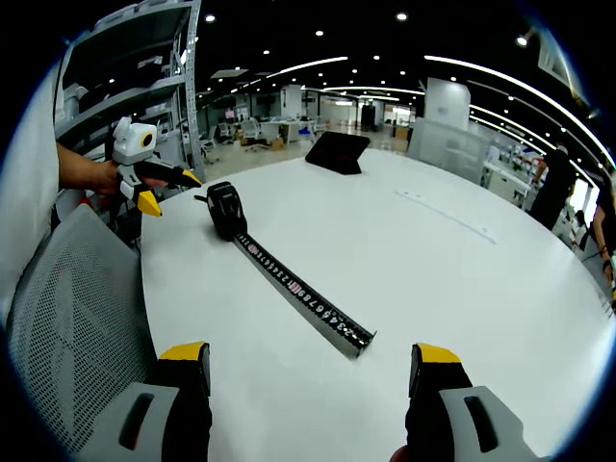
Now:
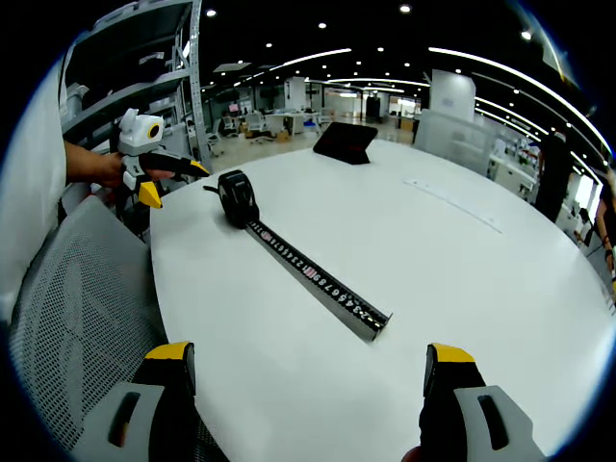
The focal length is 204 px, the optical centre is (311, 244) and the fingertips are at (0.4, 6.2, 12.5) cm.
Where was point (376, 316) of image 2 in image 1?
[360, 333]
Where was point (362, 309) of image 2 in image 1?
[346, 326]
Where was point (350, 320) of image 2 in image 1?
[334, 337]
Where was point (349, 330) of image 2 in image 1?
[333, 346]
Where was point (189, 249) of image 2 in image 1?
[178, 260]
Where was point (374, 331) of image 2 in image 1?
[358, 349]
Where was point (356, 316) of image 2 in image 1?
[340, 333]
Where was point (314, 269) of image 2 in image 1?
[299, 285]
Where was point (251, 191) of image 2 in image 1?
[239, 202]
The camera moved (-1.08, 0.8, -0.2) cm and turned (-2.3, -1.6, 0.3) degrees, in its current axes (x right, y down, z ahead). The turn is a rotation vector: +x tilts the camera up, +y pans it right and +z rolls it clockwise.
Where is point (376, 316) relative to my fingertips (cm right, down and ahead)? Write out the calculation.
Same point in image 1: (360, 333)
Lens distortion: too large to triangulate
Depth ≈ 17.8 cm
Right of the camera ≈ 6.2 cm
Down from the camera ≈ 6.8 cm
From the fingertips = (right, down, depth) − fingertips = (6.2, 6.8, 17.8) − (0.4, 6.2, 12.5) = (5.8, 0.6, 5.3) cm
Would the fingertips close on that exact spot? no
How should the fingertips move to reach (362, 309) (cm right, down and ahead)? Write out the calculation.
Same point in image 1: (346, 326)
Lens distortion: too large to triangulate
Depth ≈ 18.7 cm
Right of the camera ≈ 4.9 cm
Down from the camera ≈ 6.3 cm
From the fingertips = (right, down, depth) − fingertips = (4.9, 6.3, 18.7) − (0.4, 6.2, 12.5) = (4.5, 0.1, 6.2) cm
Would the fingertips close on that exact spot? no
